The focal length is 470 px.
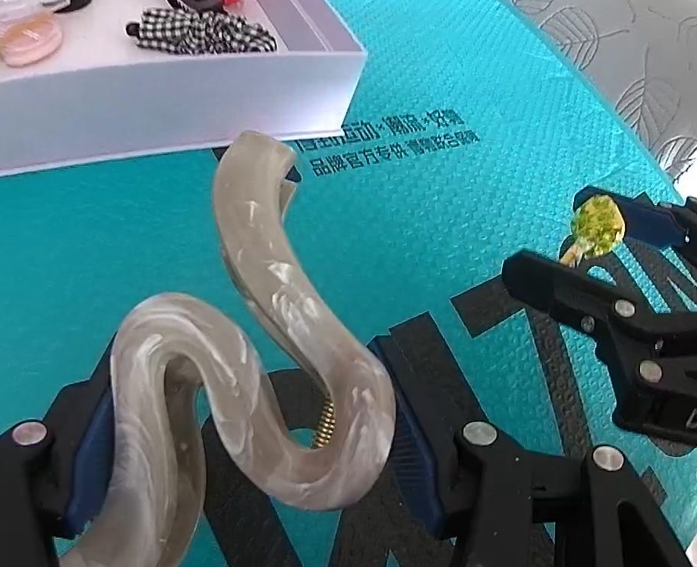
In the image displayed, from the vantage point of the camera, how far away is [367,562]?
0.155 metres

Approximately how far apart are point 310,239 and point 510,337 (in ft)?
0.373

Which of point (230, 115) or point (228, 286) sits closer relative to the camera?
point (228, 286)

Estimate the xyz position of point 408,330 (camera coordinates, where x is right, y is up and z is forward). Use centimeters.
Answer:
(2.8, -2.1, 21.2)

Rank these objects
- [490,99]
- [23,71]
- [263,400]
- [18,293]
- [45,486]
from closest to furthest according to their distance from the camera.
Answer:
[45,486], [263,400], [18,293], [23,71], [490,99]

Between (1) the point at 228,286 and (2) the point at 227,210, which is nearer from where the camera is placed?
(2) the point at 227,210

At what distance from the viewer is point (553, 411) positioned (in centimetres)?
21.6

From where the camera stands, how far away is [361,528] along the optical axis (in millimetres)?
162

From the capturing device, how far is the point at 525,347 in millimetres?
230

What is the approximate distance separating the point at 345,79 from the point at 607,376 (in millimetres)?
222

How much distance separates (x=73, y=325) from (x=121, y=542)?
115 millimetres

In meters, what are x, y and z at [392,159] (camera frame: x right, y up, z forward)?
(0.028, 0.072, 0.267)

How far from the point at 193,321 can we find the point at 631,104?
625 mm

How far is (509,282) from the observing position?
0.542ft

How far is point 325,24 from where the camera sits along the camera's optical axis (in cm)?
24.5

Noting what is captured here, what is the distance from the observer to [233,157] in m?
0.106

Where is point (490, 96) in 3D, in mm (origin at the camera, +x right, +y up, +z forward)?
(122, 146, 348)

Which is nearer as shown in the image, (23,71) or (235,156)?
(235,156)

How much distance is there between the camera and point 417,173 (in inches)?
10.50

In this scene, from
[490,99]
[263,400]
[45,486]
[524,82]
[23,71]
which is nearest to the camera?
[45,486]

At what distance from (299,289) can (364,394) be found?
26 mm

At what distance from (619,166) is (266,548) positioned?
0.394 m

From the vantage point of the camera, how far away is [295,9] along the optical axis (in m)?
0.267
